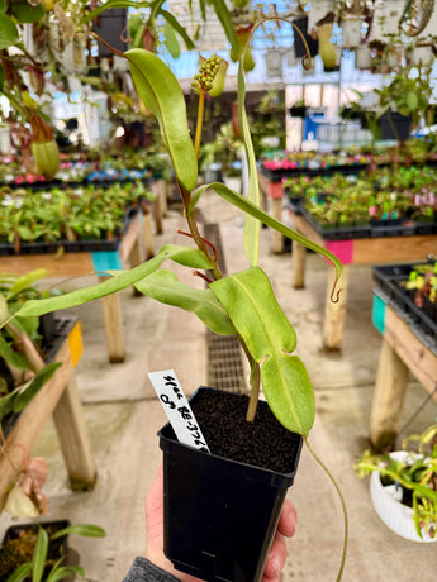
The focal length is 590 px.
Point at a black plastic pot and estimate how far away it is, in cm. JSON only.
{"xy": [112, 30], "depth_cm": 158.1}
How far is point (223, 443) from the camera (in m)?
0.954
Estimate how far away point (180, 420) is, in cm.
92.9
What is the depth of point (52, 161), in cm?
150.1
